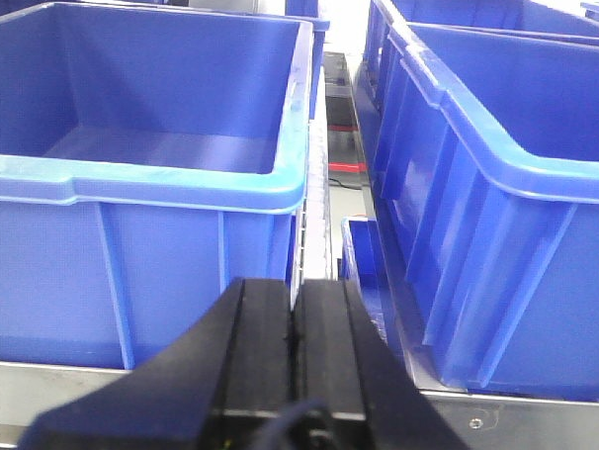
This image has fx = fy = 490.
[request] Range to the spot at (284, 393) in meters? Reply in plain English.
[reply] The spot at (284, 393) has a depth from the camera of 0.080 metres.
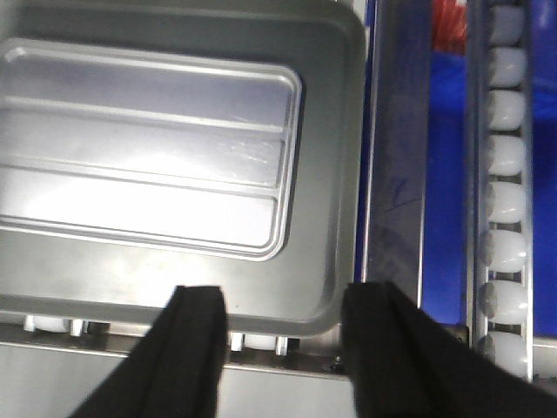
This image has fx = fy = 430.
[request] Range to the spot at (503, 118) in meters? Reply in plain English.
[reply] The spot at (503, 118) has a depth from the camera of 0.304 metres.
